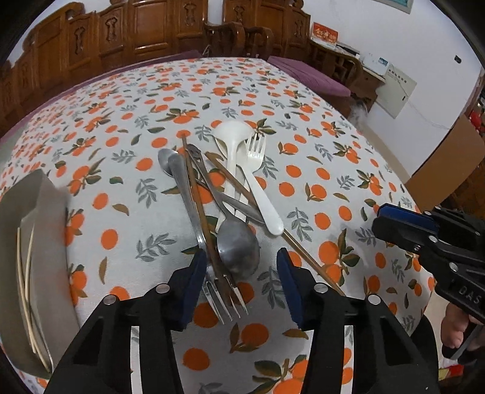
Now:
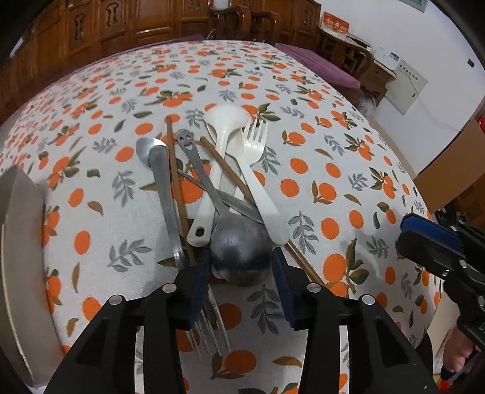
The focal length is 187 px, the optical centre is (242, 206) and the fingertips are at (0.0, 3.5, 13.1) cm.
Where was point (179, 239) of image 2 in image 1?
[202, 232]
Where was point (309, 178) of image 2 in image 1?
[303, 181]
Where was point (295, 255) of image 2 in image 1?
[292, 243]
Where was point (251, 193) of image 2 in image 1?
[253, 196]
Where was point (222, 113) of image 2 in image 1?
[229, 128]
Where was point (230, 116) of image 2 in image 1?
[236, 130]
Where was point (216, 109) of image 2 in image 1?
[224, 125]
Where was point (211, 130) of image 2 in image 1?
[220, 143]
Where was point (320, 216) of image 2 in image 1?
[314, 211]
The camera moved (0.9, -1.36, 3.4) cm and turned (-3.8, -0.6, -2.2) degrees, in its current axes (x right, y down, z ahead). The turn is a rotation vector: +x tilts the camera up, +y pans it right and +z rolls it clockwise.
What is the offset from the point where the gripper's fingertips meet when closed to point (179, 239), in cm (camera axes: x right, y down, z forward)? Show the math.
Match in image 1: (202, 232)
Lens distortion: small
Without the rotation = (202, 232) rotated by (3.8, 0.6, 2.2) degrees = (204, 218)
Disparity in x = 204 − 179 = 25 px
Pixels from centre = 204 − 242 = -38 px
Depth = (focal length × move right − pixels from centre × move ahead) / disparity = (187 × 0.9 − (-38) × 3.4) / 25 = (168.3 − (-129.2)) / 25 = 297.5 / 25 = 11.9 cm
Right of the camera ≈ -4.2 cm
Down from the camera ≈ 2.3 cm
Offset = (right, down, depth) − fingertips = (-4.2, 2.3, 11.9) − (0.0, 3.5, 13.1) = (-4.2, -1.2, -1.2) cm
Is that point where the fingertips would close? maybe
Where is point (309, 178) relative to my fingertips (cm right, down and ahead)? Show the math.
Match in image 1: (303, 181)
Lens distortion: small
Without the rotation = (303, 181) rotated by (3.8, 0.6, 2.2) degrees = (307, 171)
Disparity in y = 171 − 178 = -7 px, too small to triangulate
Estimated depth ≈ 17.9 cm
Right of the camera ≈ 6.8 cm
Down from the camera ≈ -2.8 cm
Offset = (right, down, depth) − fingertips = (6.8, -2.8, 17.9) − (0.0, 3.5, 13.1) = (6.8, -6.3, 4.8) cm
Is that point where the fingertips would close? no
